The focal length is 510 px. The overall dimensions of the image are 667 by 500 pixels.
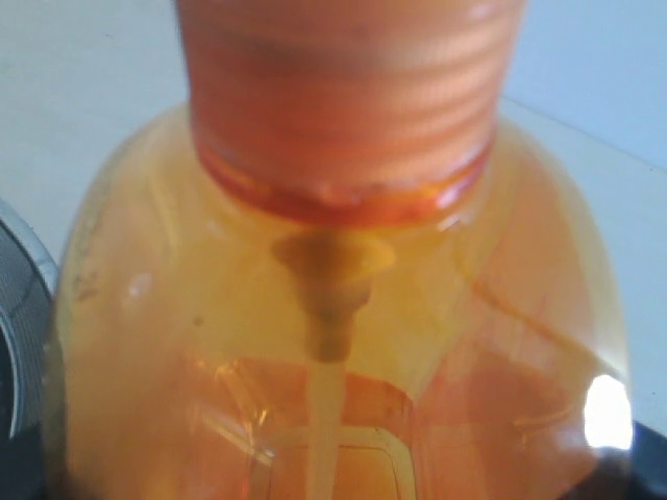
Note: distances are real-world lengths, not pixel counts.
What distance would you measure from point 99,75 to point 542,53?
1.249 feet

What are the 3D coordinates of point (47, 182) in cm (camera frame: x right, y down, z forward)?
(-15.8, -2.5, 28.8)

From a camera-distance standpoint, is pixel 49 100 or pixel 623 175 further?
pixel 623 175

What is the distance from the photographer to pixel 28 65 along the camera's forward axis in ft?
1.07

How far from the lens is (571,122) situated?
0.53 meters

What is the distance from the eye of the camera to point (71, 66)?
1.124 ft

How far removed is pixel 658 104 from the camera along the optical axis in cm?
49.9

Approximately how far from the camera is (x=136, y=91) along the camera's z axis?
1.167 ft

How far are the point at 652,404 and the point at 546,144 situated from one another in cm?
26.4

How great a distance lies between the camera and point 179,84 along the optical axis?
0.38 meters

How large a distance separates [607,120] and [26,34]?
51.2cm

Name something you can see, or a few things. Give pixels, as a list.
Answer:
- bottle (334,314)

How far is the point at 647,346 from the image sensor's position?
412mm

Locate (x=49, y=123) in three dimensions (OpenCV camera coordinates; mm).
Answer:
(-169, -63, 309)

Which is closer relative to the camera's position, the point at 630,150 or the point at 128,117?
the point at 128,117

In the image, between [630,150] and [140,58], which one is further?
[630,150]

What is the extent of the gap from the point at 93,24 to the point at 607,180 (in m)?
0.49

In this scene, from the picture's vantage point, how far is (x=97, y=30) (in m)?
0.37
